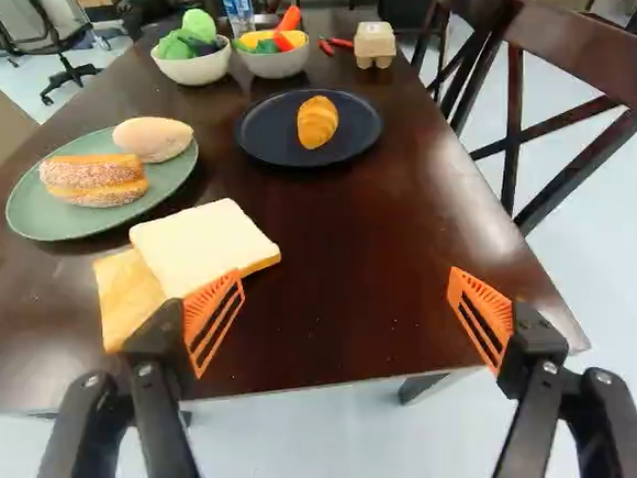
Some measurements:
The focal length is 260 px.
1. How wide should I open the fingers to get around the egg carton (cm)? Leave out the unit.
9.8
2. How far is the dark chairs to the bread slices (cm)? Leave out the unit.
60.7
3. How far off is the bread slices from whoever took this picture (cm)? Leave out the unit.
27.3
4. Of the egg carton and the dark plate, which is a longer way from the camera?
egg carton
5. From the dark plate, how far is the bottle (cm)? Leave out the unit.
37.2
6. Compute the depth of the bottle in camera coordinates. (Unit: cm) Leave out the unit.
53.4
